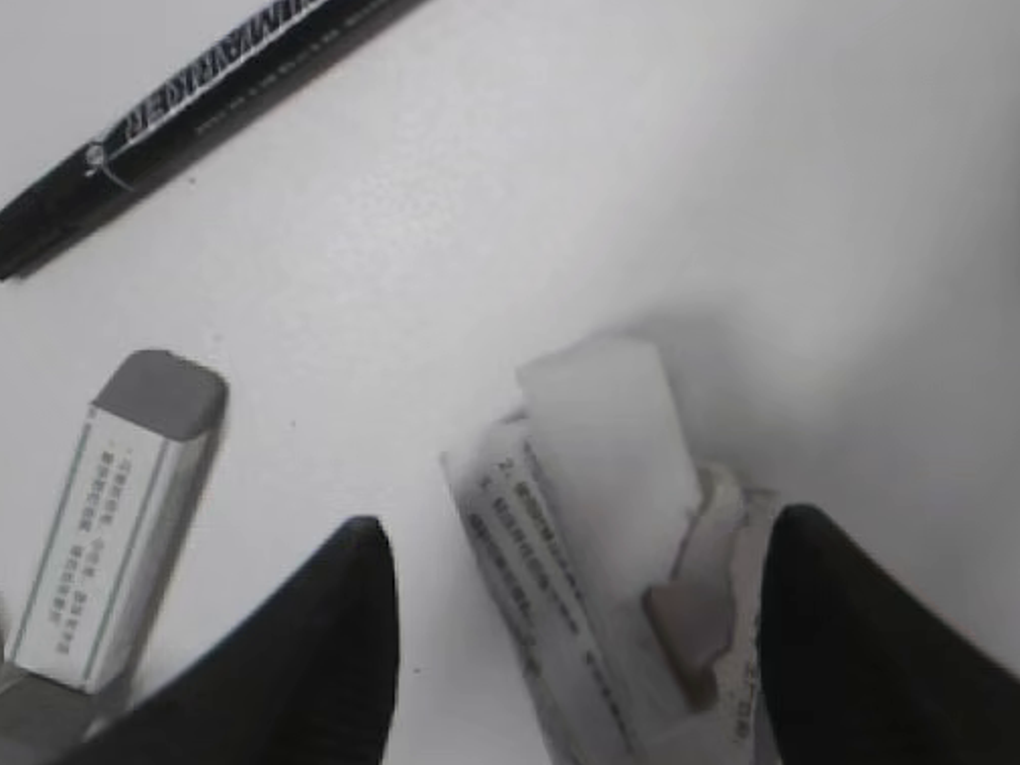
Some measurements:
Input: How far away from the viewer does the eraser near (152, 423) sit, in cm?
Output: I'd say 15.0 centimeters.
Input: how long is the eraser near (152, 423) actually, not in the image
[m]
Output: Probably 0.053 meters.
